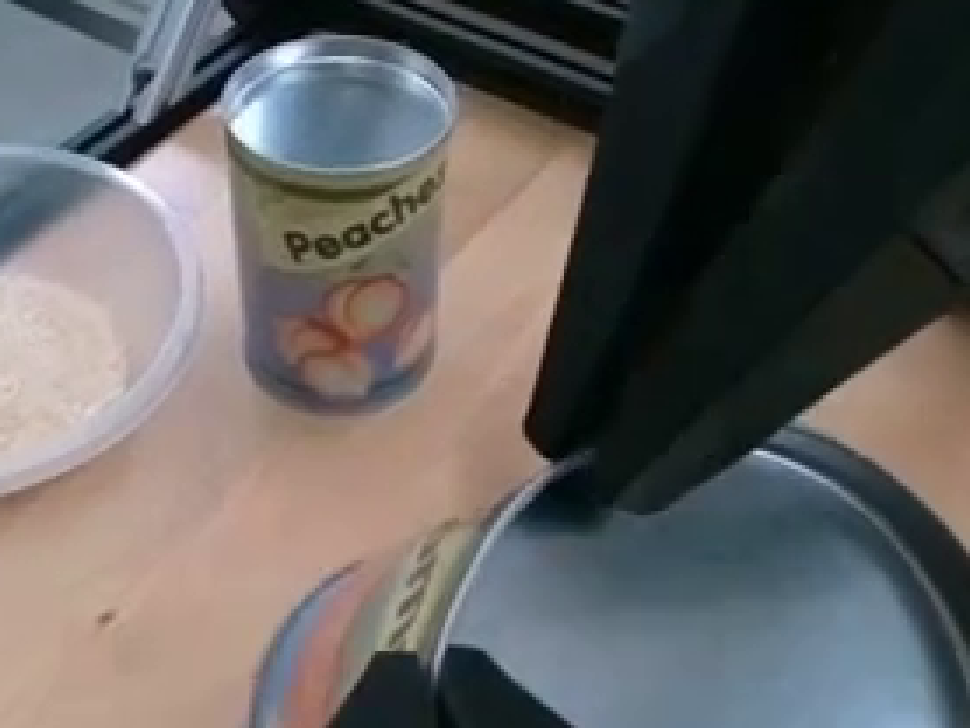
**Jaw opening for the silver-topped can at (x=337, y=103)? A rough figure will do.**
about 0.06 metres

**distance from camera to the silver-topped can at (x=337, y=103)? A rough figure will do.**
about 0.33 metres

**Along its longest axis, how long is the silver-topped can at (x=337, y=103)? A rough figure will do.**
about 0.11 metres

